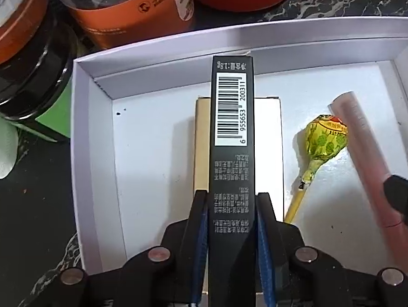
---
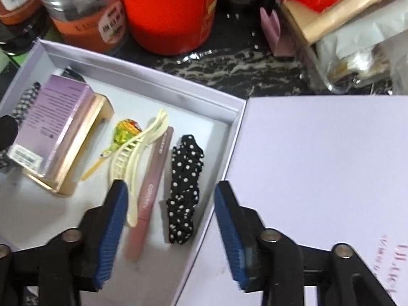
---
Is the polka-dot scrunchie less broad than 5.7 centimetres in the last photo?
yep
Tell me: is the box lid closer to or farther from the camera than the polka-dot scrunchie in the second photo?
closer
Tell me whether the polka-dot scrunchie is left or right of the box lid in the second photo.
left
